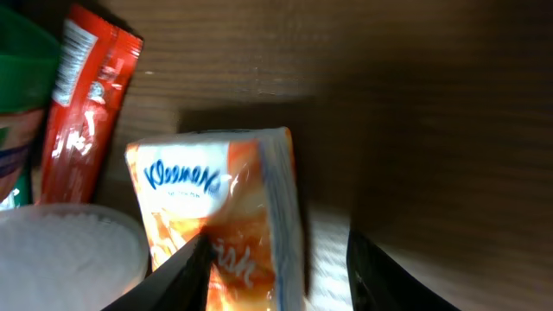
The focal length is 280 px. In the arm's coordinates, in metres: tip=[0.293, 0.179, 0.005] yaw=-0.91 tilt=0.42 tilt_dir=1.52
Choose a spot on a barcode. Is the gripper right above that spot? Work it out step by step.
Barcode: at (79, 40)
Where the gripper would land: (273, 257)
Gap right in the image ~ -0.087 m
Gap up in the image ~ 0.077 m
Image right, in the arm's axes = (cos(yaw), sin(yaw)) = (cos(-0.91), sin(-0.91)) = (0.614, -0.790)
Image up, in the arm's axes = (-sin(yaw), cos(yaw)) = (0.790, 0.614)
Move = gap right * image right + gap up * image up = -0.087 * (0.614, -0.790) + 0.077 * (0.790, 0.614) = (0.007, 0.116) m
Goal = tip + move = (0.293, 0.179) + (0.007, 0.116) = (0.300, 0.295) m
Distance to move = sqrt(0.007**2 + 0.116**2) = 0.116 m
Lined up (within 0.02 m)? 0.116 >= 0.02, so no
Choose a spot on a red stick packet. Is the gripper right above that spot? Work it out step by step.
Red stick packet: at (100, 47)
Where the gripper would land: (273, 257)
Gap right in the image ~ -0.078 m
Gap up in the image ~ 0.074 m
Image right, in the arm's axes = (cos(yaw), sin(yaw)) = (cos(-0.91), sin(-0.91)) = (0.614, -0.790)
Image up, in the arm's axes = (-sin(yaw), cos(yaw)) = (0.790, 0.614)
Move = gap right * image right + gap up * image up = -0.078 * (0.614, -0.790) + 0.074 * (0.790, 0.614) = (0.011, 0.107) m
Goal = tip + move = (0.293, 0.179) + (0.011, 0.107) = (0.304, 0.286) m
Distance to move = sqrt(0.011**2 + 0.107**2) = 0.108 m
Lined up (within 0.02 m)? 0.108 >= 0.02, so no
